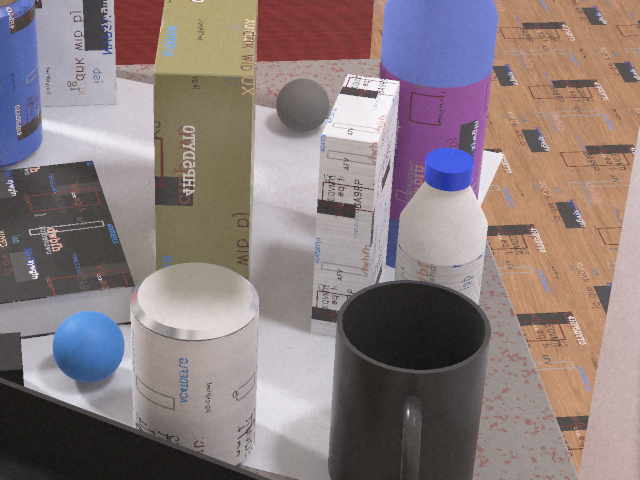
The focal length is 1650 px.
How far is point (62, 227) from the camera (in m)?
1.141
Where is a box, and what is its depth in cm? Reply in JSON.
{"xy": [205, 133], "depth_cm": 101.1}
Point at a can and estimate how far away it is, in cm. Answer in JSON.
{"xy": [196, 359], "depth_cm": 92.9}
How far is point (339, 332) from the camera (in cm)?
92.9
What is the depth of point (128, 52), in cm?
170.8
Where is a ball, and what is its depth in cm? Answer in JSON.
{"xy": [88, 346], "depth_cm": 102.4}
